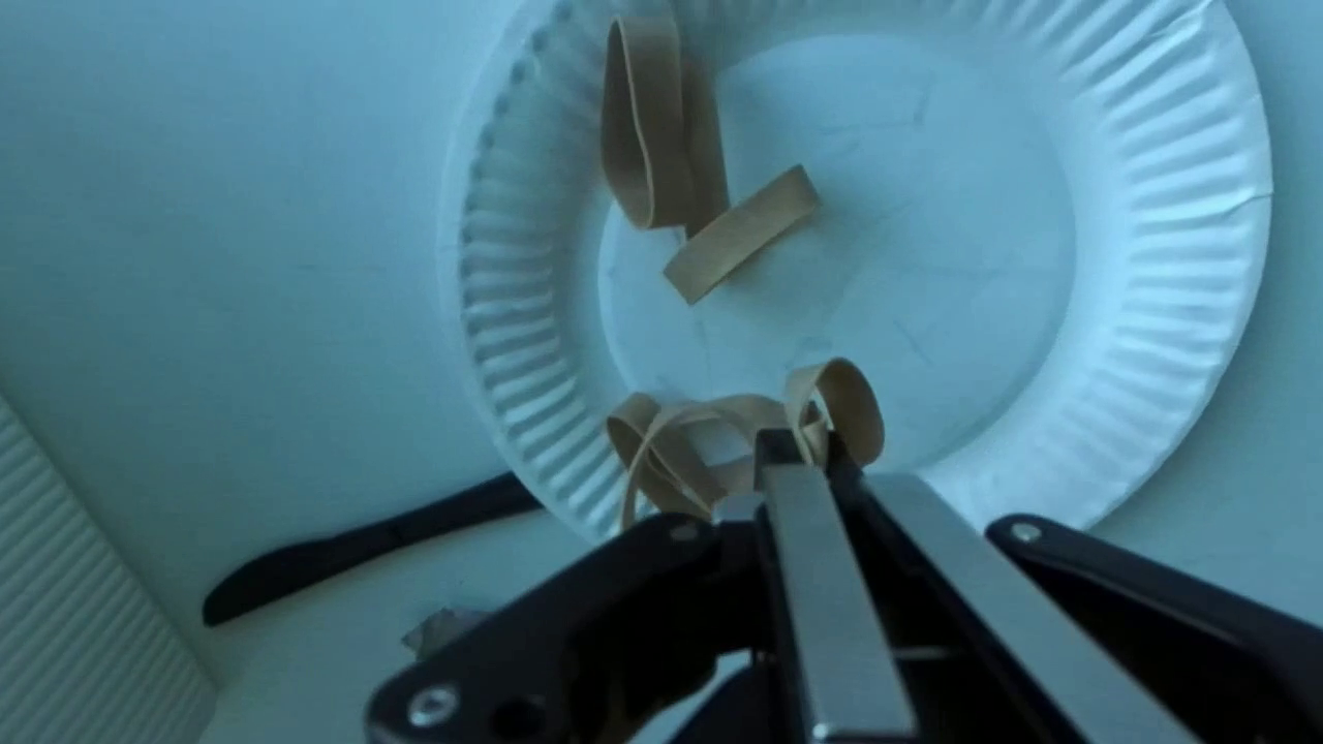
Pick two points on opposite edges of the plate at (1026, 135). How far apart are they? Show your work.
Real span: about 22.4 cm
Opposite edges: (440, 269), (1261, 269)
Apparent span = 1261 - 440 = 821 px
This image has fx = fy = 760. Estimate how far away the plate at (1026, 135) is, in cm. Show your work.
Depth = focal length * real span / apparent span = 760 * 22.4 / 821 = 20.7 cm
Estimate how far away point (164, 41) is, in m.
0.207
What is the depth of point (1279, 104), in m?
0.202
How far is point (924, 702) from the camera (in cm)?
7.9
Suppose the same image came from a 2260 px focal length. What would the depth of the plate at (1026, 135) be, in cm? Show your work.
Depth = focal length * real span / apparent span = 2260 * 22.4 / 821 = 61.7 cm
